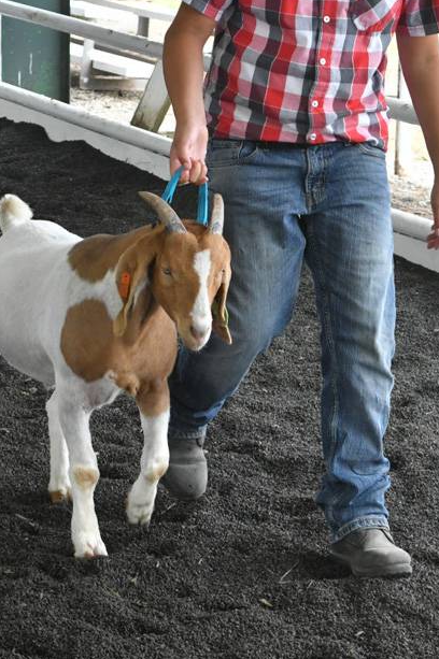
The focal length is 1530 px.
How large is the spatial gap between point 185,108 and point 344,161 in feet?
1.23

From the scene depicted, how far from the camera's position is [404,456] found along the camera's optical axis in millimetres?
3857

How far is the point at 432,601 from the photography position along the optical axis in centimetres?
314

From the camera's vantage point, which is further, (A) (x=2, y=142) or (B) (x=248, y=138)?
(A) (x=2, y=142)

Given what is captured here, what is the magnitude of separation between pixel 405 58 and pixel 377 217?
36 cm

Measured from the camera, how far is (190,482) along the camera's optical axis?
3.50 metres

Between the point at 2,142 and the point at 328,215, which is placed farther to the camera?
the point at 2,142

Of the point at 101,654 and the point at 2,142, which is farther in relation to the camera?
the point at 2,142

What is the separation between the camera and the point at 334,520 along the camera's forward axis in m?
3.24

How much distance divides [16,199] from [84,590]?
98 centimetres

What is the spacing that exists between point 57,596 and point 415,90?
4.18ft

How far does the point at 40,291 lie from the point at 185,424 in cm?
48

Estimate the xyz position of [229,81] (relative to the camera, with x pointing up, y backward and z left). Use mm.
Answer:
(510, -3113, -21)

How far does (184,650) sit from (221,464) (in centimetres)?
91

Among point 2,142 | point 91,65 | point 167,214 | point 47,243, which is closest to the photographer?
point 167,214

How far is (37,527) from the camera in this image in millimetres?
3386

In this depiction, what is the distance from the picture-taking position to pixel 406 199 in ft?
22.0

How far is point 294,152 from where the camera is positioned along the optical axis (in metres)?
3.09

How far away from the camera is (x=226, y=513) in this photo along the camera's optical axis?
11.5ft

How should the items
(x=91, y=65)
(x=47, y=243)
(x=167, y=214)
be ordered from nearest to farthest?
(x=167, y=214)
(x=47, y=243)
(x=91, y=65)

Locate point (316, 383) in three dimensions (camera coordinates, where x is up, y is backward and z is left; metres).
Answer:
(-0.15, -4.39, -0.28)

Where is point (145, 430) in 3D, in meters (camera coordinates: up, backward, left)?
(-0.21, -3.19, 0.15)

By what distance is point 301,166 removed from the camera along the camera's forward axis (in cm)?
309
